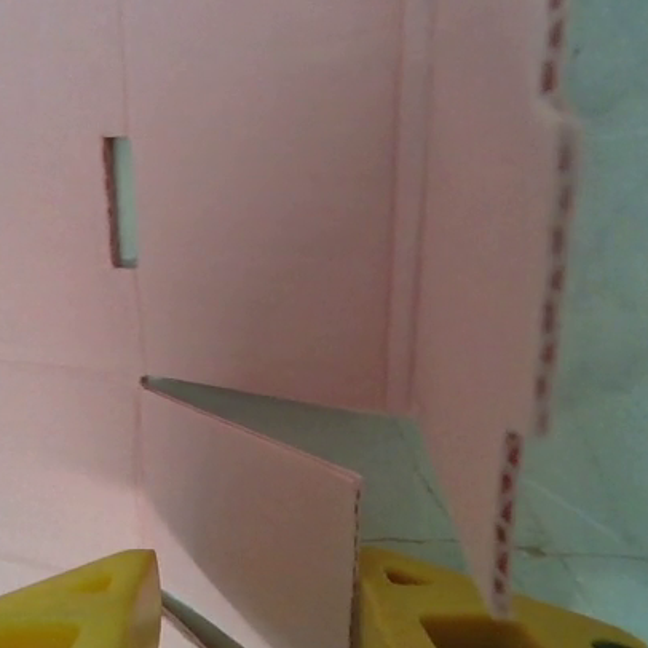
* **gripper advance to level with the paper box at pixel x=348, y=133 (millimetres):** 21
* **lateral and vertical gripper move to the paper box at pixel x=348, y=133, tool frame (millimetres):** right: 13, up: 61
